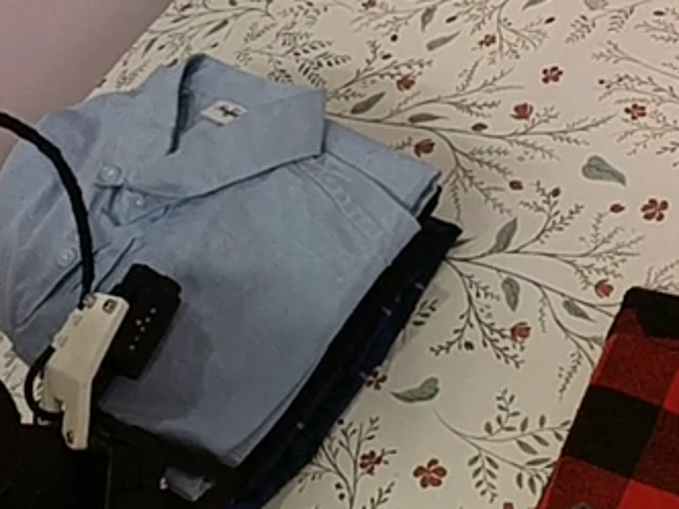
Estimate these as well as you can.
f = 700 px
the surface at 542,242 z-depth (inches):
16.1
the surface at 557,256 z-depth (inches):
15.7
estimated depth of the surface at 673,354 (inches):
12.0
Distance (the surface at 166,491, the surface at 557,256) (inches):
10.0
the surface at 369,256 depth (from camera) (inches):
14.3
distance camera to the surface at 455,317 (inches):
16.0
